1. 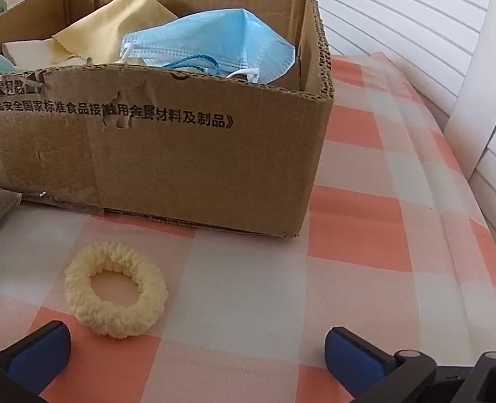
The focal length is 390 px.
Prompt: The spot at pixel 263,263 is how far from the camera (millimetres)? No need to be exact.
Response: Approximately 181 mm

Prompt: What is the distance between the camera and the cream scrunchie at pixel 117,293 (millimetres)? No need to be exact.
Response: Approximately 160 mm

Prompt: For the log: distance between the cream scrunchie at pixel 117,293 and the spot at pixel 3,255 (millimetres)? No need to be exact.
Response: Approximately 64 mm

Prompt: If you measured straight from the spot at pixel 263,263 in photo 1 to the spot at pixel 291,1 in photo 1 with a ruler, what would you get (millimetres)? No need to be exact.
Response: Approximately 268 mm

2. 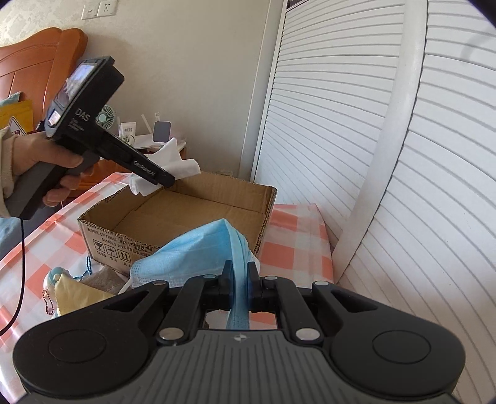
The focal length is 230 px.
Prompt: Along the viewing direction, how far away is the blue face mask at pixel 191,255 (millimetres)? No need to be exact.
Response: Approximately 148 mm

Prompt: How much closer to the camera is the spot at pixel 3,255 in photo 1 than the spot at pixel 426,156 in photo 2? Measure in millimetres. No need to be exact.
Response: 59 mm

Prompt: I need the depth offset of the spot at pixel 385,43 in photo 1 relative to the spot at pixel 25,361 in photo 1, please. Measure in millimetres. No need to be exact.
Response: Approximately 371 mm

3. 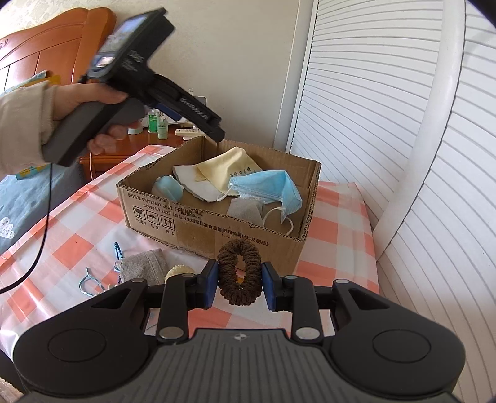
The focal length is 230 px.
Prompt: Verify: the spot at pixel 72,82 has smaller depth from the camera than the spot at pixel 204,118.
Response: No

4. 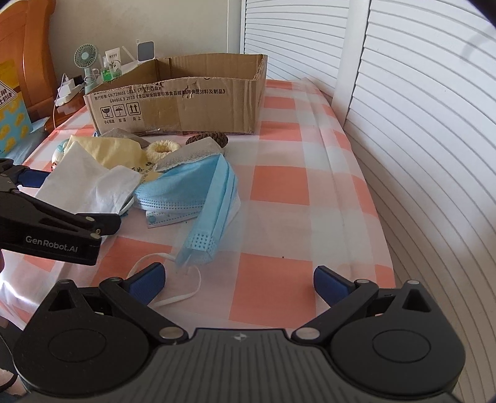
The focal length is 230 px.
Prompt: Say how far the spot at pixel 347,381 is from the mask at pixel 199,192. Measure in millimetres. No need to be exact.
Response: Approximately 171 mm

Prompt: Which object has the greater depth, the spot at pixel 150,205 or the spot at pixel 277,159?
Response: The spot at pixel 277,159

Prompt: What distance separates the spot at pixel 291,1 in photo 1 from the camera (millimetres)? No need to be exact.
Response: Approximately 335 mm

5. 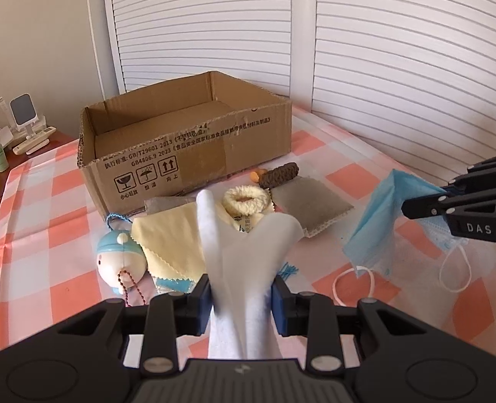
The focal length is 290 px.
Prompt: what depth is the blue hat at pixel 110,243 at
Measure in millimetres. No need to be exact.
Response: Approximately 211 mm

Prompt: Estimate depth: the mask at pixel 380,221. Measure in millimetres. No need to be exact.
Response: Approximately 210 mm

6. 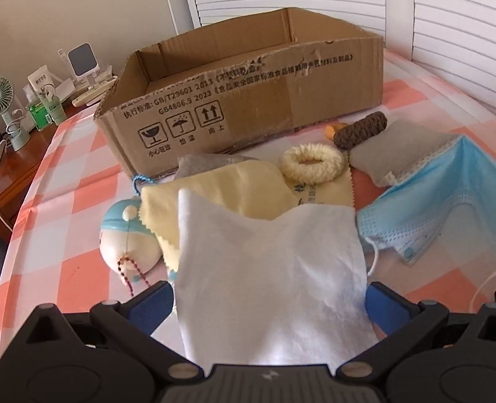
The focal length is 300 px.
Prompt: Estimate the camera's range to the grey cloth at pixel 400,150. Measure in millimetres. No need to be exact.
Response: Approximately 163 mm

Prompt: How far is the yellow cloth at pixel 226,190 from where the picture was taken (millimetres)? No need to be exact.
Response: Approximately 182 mm

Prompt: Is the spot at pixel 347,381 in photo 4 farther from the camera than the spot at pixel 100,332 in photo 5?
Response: No

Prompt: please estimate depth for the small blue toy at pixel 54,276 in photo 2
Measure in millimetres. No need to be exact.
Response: Approximately 216 mm

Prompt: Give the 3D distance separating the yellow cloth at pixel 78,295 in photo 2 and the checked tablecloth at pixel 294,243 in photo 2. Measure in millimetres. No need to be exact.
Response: Approximately 365 mm

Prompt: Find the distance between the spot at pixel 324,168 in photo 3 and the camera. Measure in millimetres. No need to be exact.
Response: Approximately 700 mm

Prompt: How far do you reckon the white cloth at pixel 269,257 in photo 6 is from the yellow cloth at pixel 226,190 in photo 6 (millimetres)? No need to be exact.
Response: Approximately 55 mm

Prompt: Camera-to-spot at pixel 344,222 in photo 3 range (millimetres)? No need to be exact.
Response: Approximately 391 mm

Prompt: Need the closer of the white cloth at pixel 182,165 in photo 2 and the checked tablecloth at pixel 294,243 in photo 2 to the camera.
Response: The white cloth

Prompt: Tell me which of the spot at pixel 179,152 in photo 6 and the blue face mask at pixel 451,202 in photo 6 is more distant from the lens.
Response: The spot at pixel 179,152 in photo 6

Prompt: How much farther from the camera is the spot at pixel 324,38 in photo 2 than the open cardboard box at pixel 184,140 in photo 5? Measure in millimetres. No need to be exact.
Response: 187 mm

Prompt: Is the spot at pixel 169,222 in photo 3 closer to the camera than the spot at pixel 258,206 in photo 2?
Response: Yes

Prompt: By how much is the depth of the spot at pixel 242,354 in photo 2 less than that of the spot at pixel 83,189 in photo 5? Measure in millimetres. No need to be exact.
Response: 299 mm

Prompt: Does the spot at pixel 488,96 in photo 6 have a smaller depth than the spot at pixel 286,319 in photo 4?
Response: No

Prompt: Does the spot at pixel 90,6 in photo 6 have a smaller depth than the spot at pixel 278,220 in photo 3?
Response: No

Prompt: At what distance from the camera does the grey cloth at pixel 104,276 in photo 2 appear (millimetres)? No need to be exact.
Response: Approximately 261 mm

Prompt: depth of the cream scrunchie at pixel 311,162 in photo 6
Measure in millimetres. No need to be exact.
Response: Approximately 225 mm

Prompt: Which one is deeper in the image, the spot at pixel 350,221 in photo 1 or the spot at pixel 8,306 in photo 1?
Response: The spot at pixel 350,221 in photo 1

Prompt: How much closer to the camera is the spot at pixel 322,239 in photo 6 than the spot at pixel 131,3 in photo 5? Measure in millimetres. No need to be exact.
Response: 549 mm

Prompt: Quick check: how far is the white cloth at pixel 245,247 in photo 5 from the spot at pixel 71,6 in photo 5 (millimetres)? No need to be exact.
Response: Approximately 1081 mm

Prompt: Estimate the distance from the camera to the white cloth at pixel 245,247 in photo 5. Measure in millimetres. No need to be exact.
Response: Approximately 155 mm

